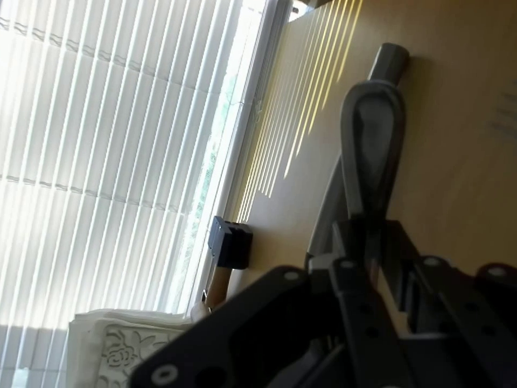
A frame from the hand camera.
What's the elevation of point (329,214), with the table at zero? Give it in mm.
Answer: Approximately 27 mm
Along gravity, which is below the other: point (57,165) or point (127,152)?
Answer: Point (127,152)
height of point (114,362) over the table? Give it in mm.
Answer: Approximately 132 mm
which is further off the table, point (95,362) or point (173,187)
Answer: Point (95,362)
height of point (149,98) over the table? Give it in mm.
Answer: Approximately 166 mm
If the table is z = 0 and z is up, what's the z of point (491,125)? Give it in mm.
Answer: Approximately 0 mm
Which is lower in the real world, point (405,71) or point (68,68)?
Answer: Point (405,71)
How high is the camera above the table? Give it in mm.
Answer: Approximately 157 mm
